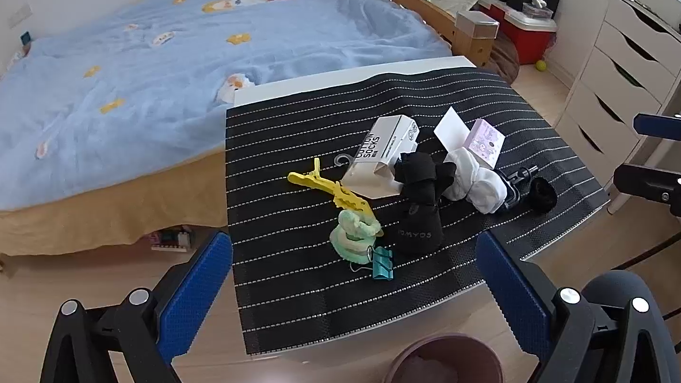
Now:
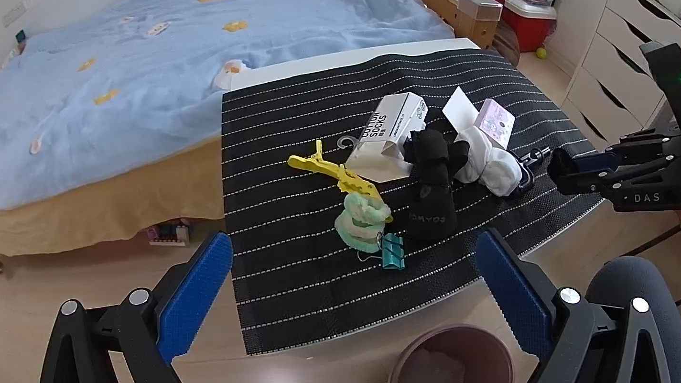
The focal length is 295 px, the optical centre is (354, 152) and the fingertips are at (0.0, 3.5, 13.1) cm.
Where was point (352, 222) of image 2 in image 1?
[345, 236]
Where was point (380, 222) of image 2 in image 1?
[371, 236]
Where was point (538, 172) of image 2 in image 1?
[525, 190]
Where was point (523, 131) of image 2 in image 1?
[513, 149]
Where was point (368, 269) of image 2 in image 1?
[360, 279]
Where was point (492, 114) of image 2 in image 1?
[482, 134]
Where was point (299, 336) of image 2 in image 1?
[295, 339]
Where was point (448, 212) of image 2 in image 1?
[435, 228]
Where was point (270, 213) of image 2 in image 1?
[270, 225]
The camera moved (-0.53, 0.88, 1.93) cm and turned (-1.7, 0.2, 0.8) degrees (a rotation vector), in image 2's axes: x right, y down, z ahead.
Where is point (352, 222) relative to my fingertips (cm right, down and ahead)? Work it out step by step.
Same point in image 1: (345, 236)
Lens distortion: small
With the camera's turn undone = (345, 236) rotated by (1.7, -0.2, -0.8) degrees = (345, 227)
Shift in x = 345 - 352 = -7 px, too small to triangulate
Estimated depth: about 20.1 cm
Right of the camera = (x - centre x) * depth / focal length = (352 - 354) * 20.1 / 295 = -0.1 cm
Down from the camera = (y - centre y) * depth / focal length = (222 - 152) * 20.1 / 295 = 4.8 cm
From the fingertips = (right, down, depth) - fingertips = (-0.1, 4.8, 20.1) - (0.0, 3.5, 13.1) = (-0.1, 1.3, 7.0) cm
If I closed now, would that point be between the fingertips? no
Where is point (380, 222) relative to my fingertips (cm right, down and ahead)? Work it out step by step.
Same point in image 1: (371, 236)
Lens distortion: small
With the camera's turn undone = (371, 236) rotated by (1.7, -0.2, -0.8) degrees = (371, 226)
Shift in x = 371 - 380 = -9 px, too small to triangulate
Estimated depth: about 20.2 cm
Right of the camera = (x - centre x) * depth / focal length = (380 - 354) * 20.2 / 295 = 1.8 cm
Down from the camera = (y - centre y) * depth / focal length = (222 - 152) * 20.2 / 295 = 4.8 cm
From the fingertips = (right, down, depth) - fingertips = (1.8, 4.8, 20.2) - (0.0, 3.5, 13.1) = (1.8, 1.3, 7.1) cm
If I closed now, would that point be between the fingertips? no
